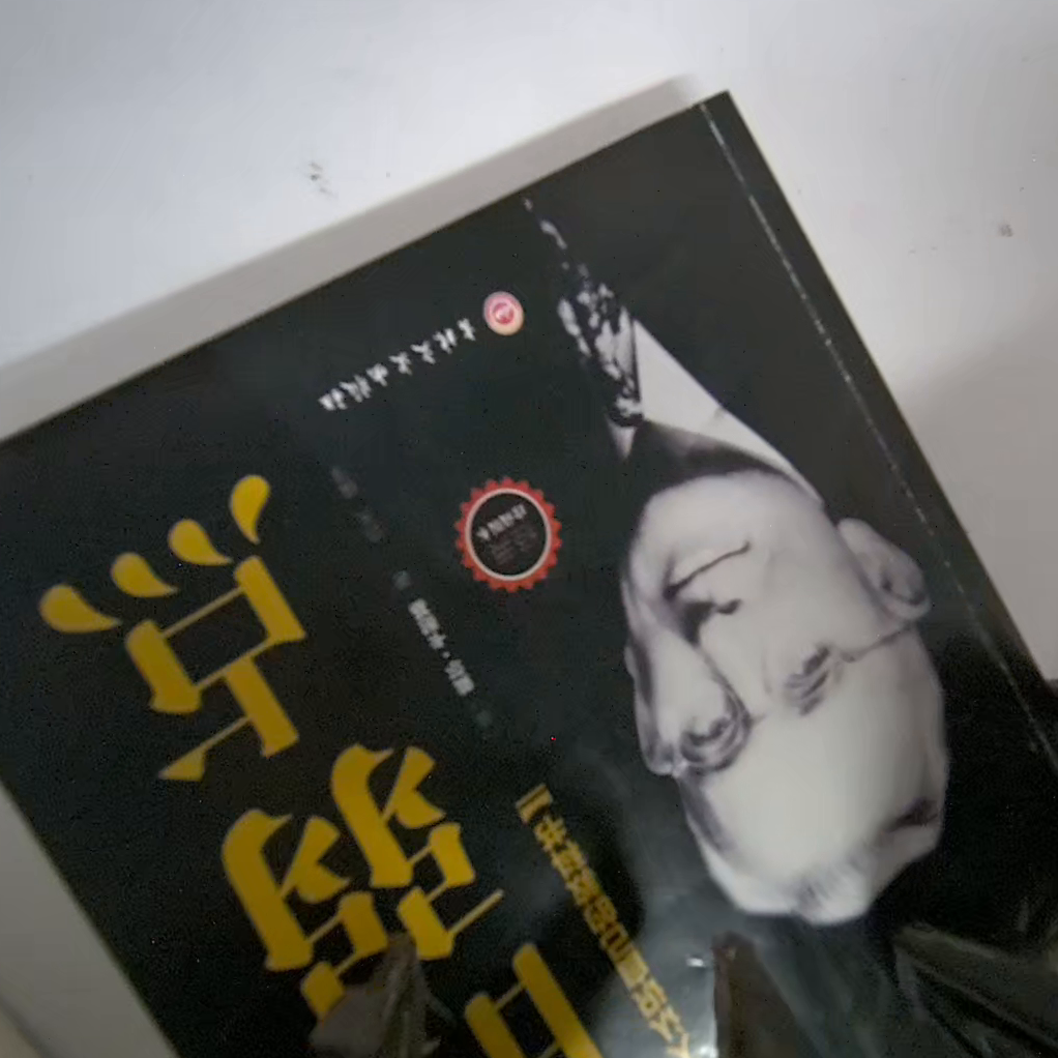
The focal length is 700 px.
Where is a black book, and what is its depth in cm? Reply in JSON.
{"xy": [477, 617], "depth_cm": 10.5}
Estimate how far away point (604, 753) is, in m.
0.109
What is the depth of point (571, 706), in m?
0.109
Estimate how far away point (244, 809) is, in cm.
9.4
